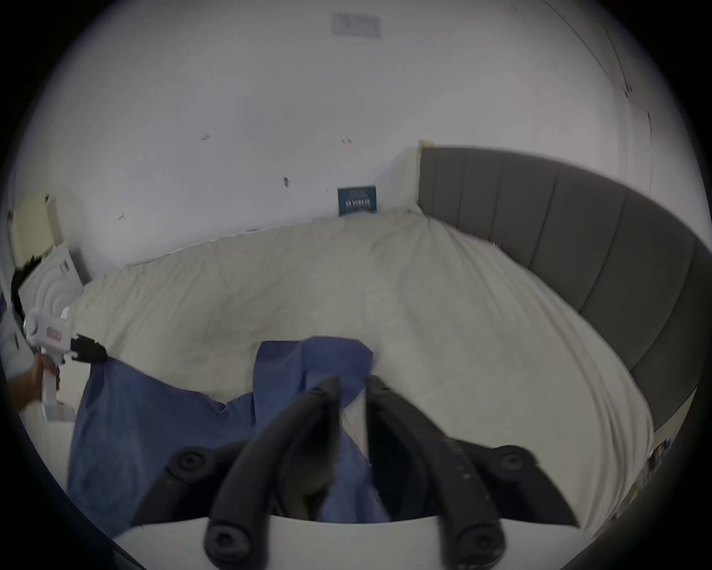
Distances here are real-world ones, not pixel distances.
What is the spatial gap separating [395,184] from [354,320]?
2.645 ft

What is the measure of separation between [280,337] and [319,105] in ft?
2.929

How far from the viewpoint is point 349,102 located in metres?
0.667

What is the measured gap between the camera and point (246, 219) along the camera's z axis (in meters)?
0.841

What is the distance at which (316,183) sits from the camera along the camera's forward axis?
2.748 ft

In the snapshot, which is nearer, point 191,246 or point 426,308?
point 426,308

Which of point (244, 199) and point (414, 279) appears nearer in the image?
point (414, 279)

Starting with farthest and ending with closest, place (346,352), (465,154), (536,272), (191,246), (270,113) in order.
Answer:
1. (191,246)
2. (270,113)
3. (465,154)
4. (536,272)
5. (346,352)

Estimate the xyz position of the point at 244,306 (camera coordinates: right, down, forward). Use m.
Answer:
(-0.222, 0.041, 0.378)

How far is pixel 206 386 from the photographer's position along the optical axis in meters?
0.236

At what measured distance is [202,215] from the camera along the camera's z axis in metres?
0.766

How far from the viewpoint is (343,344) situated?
283 millimetres

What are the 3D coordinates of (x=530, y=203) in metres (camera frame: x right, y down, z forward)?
(0.380, -0.179, 0.330)

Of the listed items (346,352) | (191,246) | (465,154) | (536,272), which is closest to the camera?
(346,352)

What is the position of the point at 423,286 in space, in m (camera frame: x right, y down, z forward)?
(0.131, 0.001, 0.396)

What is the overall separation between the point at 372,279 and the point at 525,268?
0.353 meters

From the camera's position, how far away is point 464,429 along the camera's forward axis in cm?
18.2

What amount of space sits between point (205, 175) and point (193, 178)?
0.068 metres

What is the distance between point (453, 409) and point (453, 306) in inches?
7.19

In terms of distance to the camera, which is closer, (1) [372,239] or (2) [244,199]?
(1) [372,239]

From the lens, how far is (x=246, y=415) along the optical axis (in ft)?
0.646

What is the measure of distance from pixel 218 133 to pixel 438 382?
1.083 meters

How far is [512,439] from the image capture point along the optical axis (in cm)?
15.5
